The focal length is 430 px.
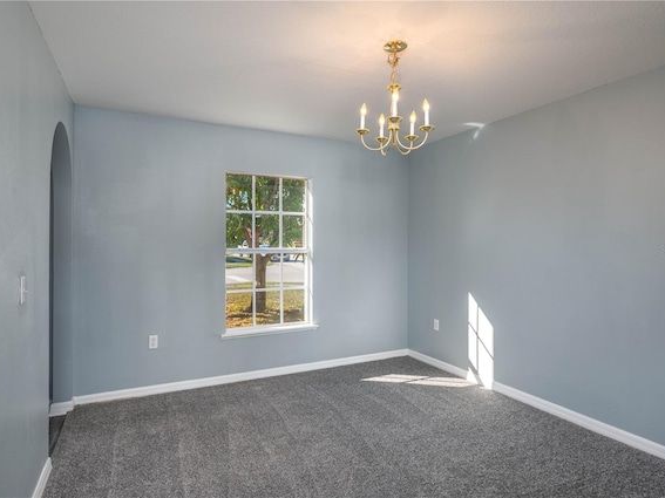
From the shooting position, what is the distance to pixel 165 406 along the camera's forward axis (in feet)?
11.5

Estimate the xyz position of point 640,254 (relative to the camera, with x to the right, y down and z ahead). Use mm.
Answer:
(2038, 39, 2889)

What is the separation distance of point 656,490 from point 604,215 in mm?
1721

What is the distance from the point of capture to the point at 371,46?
244 centimetres

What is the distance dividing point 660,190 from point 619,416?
5.08 ft

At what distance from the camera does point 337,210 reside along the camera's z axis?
4673mm

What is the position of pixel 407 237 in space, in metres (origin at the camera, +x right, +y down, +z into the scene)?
(0.88, -0.14, 5.09)

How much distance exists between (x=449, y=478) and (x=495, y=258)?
211 cm

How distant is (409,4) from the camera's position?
2.03 meters

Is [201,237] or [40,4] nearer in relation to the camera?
[40,4]

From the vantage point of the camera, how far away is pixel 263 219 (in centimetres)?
435

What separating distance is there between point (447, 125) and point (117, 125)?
292 cm

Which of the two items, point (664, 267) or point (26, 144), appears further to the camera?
point (664, 267)

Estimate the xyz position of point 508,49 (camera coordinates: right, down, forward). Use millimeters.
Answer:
(1009, -1145, 2498)

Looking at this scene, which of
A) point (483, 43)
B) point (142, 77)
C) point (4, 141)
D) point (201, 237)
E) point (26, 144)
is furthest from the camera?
point (201, 237)

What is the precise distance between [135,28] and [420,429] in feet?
10.1

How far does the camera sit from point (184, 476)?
8.11 feet

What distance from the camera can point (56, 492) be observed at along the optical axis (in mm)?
2304

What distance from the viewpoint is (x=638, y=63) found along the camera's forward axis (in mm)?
2713

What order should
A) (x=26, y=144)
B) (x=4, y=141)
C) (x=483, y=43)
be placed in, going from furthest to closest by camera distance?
(x=483, y=43)
(x=26, y=144)
(x=4, y=141)

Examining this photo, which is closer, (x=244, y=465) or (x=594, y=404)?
(x=244, y=465)

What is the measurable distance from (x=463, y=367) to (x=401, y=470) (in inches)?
78.8

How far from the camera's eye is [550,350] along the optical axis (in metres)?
3.49
